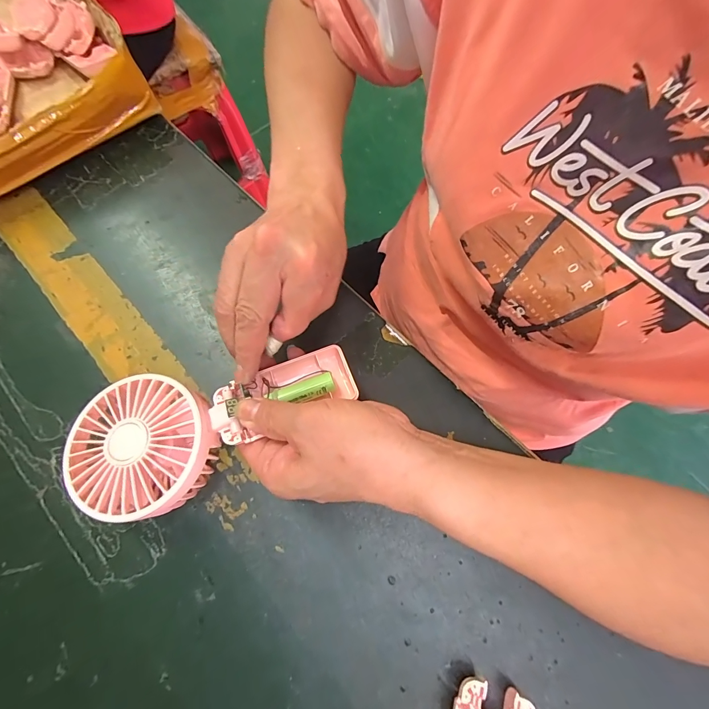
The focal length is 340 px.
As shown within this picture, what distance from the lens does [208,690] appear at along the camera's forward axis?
20.4 cm

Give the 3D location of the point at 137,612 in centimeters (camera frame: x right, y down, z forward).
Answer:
(-13.9, 16.6, 22.1)

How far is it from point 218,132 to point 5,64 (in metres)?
0.94

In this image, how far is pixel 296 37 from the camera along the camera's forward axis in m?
0.26

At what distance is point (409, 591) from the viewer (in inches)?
8.76

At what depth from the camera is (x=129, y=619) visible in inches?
8.66

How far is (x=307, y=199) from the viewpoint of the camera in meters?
0.24

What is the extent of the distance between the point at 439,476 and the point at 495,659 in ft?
0.44

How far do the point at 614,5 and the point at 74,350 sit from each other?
398mm

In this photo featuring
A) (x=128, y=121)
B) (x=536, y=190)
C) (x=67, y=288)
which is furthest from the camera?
(x=128, y=121)

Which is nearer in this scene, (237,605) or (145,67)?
(237,605)

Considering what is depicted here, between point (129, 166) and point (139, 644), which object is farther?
point (129, 166)

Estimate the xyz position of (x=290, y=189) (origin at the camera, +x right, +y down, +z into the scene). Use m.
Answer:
(-0.046, -0.119, 0.249)

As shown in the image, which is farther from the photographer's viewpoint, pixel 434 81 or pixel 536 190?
pixel 434 81

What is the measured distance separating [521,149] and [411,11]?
0.371 ft

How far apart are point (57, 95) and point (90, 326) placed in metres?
0.32

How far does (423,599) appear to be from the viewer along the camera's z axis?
0.22 meters

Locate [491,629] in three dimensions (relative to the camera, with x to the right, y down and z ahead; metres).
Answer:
(0.085, 0.171, 0.215)

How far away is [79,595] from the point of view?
0.736 ft

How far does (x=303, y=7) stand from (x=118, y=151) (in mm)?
242

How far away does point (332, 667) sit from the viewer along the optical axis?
208 mm

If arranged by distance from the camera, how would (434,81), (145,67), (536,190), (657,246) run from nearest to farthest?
1. (657,246)
2. (536,190)
3. (434,81)
4. (145,67)

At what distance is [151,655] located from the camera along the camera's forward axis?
0.21 m
